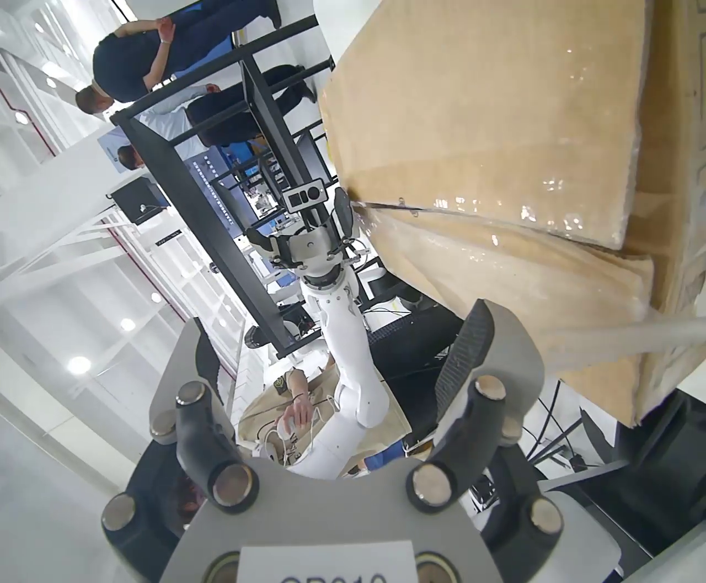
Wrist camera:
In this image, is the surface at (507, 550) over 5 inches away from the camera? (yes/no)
No
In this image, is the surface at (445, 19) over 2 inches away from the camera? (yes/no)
Yes
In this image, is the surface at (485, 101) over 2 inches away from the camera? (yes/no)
Yes
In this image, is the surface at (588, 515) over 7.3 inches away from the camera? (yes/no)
Yes
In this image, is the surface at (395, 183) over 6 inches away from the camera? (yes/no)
Yes
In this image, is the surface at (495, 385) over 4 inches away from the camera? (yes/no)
No
